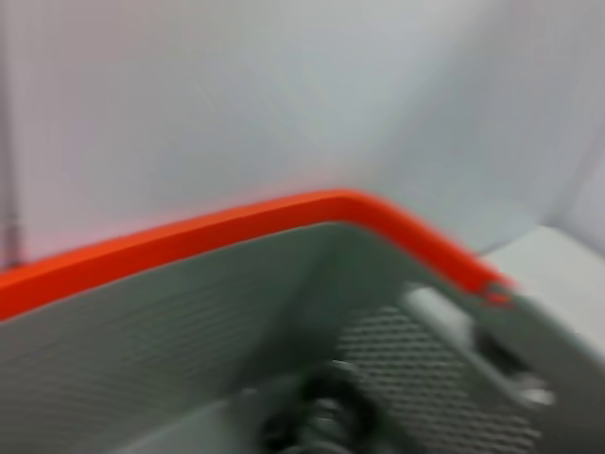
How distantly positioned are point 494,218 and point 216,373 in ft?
1.336

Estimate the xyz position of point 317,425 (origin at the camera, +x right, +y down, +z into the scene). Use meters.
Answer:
(0.015, 0.142, 0.423)

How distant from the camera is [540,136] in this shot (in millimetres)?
627

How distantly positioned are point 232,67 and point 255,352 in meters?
0.246

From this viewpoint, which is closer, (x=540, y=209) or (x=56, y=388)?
(x=56, y=388)

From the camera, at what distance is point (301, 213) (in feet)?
1.270

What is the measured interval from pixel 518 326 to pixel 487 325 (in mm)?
21

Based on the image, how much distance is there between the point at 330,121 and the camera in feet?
1.227

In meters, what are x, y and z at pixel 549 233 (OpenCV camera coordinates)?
(0.361, 0.004, 0.828)

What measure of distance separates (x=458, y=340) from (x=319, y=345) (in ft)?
0.409

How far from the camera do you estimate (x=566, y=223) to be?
86.0 cm

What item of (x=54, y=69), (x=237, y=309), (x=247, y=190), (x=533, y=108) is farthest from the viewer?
(x=533, y=108)

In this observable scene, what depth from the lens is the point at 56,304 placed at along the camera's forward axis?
293 millimetres

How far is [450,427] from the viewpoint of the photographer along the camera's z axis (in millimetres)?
424

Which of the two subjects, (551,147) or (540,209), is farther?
(540,209)

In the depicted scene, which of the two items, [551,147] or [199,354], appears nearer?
[199,354]

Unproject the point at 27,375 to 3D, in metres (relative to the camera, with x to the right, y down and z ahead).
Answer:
(-0.143, 0.078, 0.311)

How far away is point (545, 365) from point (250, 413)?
0.744 ft

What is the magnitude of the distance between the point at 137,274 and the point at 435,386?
234 millimetres

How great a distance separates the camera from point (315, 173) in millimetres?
397

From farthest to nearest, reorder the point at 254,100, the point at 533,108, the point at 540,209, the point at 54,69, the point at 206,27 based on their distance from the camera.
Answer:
1. the point at 540,209
2. the point at 533,108
3. the point at 254,100
4. the point at 206,27
5. the point at 54,69

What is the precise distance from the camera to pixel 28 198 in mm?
262

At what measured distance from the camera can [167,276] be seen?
0.338 metres
